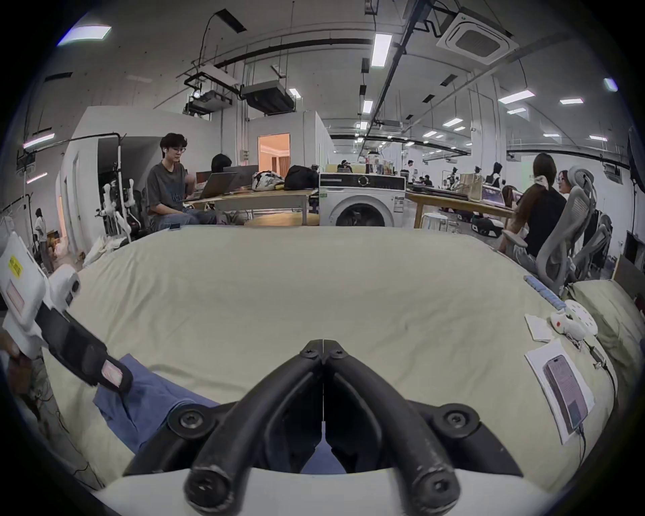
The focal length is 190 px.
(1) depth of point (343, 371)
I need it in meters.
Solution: ~0.07 m
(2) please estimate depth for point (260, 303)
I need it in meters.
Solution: ~0.37 m
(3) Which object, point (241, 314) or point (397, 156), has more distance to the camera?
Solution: Point (397, 156)
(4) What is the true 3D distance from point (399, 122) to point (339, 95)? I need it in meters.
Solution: ~2.78 m
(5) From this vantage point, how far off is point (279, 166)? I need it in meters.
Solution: ~5.98 m
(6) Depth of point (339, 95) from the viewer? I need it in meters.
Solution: ~5.96 m
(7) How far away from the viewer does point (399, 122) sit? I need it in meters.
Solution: ~6.37 m
